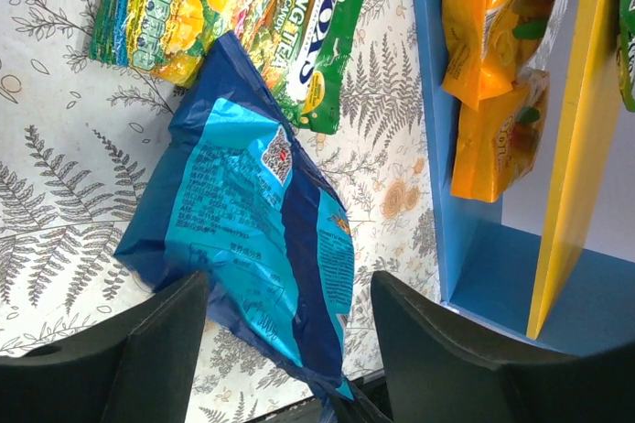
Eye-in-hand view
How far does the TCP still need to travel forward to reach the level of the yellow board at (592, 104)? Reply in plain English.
The yellow board at (592, 104) lies ahead of the gripper tips, along the gripper axis, by 0.230 m.
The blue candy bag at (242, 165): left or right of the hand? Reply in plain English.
To bring the tool in line with the blue candy bag, nudge it left.
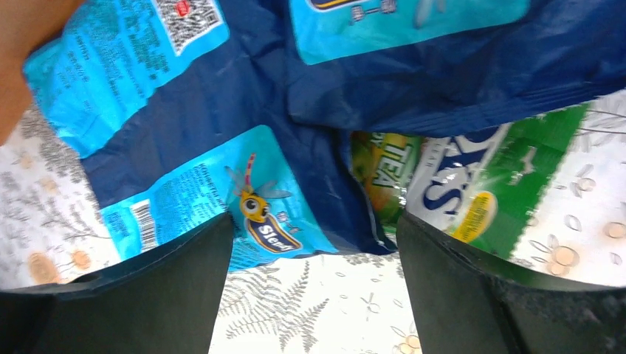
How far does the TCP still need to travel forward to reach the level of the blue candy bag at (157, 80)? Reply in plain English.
The blue candy bag at (157, 80) lies ahead of the gripper tips, along the gripper axis, by 0.049 m.
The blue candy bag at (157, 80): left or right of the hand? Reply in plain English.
To bring the tool in line with the blue candy bag at (157, 80), nudge it left.
